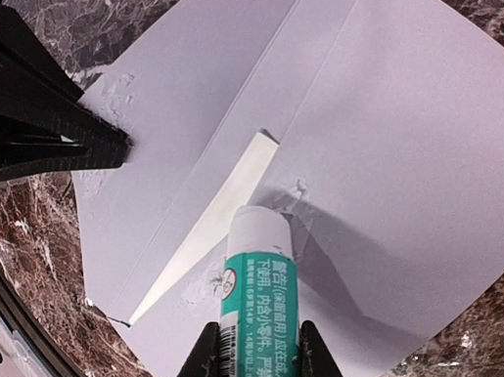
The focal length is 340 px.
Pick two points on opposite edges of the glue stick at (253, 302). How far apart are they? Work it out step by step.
Actual size ≈ 2.1 cm
Edge pixels: (222, 302), (297, 302)
Size in pixels = 297 − 222 = 75 px
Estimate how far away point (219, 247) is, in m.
0.13
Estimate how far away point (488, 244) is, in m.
0.09
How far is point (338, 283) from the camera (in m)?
0.11
